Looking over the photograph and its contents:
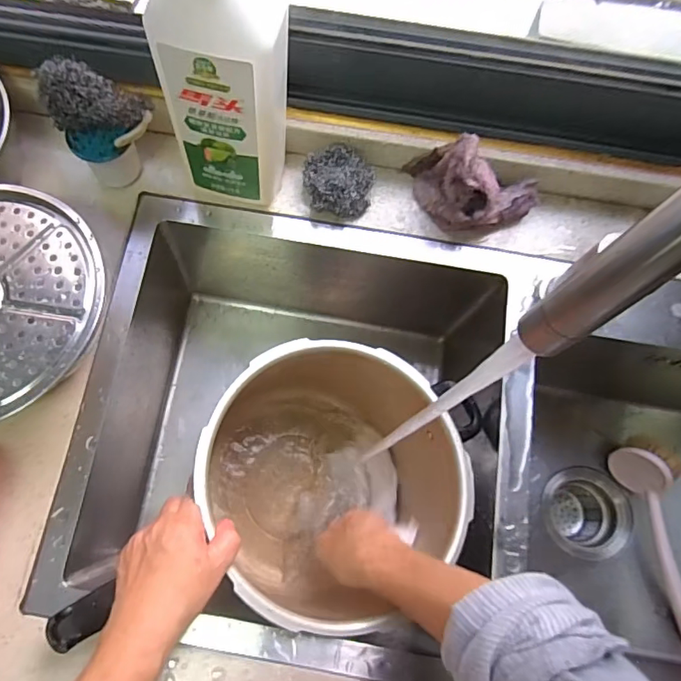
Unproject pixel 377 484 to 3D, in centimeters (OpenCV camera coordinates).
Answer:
(4.0, 17.3, 61.1)

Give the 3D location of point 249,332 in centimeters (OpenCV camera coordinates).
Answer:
(-12.8, -0.9, 68.6)

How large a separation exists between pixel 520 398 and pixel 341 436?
0.22 m

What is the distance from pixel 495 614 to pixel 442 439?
0.21 meters

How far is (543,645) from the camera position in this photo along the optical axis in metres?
0.30

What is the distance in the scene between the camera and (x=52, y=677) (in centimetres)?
37.8

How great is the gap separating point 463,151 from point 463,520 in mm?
341

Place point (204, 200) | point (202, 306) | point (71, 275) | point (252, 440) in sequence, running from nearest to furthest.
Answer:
point (71, 275), point (204, 200), point (252, 440), point (202, 306)

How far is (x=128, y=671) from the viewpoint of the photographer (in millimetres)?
312

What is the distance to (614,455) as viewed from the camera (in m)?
0.65

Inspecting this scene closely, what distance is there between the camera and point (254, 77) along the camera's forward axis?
14.14 inches

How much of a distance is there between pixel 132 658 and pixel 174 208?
0.41m

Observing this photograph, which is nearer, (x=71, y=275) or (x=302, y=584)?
(x=71, y=275)

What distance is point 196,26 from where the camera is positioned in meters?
0.33

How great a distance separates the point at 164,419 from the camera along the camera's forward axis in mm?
615

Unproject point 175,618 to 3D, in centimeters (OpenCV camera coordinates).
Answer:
(-11.8, 19.7, 33.9)

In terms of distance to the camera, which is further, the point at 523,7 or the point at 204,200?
the point at 523,7

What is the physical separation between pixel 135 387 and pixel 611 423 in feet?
1.94

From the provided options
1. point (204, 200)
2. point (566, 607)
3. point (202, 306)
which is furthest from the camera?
point (202, 306)

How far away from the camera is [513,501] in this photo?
0.47m

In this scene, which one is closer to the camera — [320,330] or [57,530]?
[57,530]

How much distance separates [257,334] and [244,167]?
0.895ft

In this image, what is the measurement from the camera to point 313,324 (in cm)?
68.2
